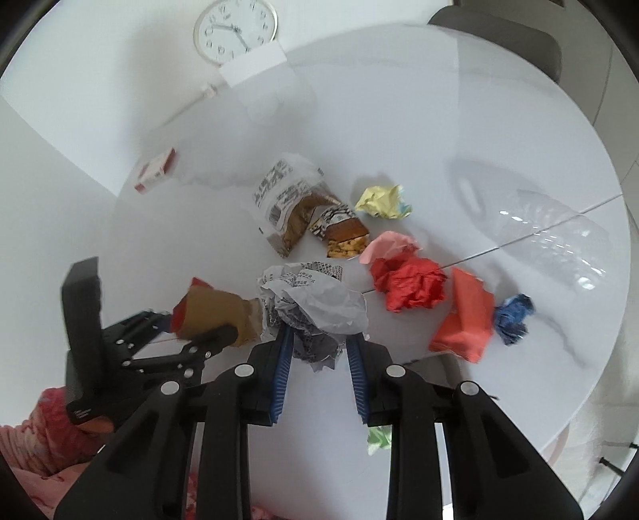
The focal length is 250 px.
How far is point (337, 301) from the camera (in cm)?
10.9
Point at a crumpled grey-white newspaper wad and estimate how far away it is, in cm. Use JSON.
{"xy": [320, 300], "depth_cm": 10.7}
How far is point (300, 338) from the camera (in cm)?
11.6
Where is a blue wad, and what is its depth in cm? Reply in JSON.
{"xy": [513, 318], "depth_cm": 14.7}
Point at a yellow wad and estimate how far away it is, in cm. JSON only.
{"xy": [382, 202], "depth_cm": 23.9}
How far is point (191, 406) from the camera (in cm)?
6.1
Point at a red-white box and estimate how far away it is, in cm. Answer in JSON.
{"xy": [156, 170], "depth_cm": 47.0}
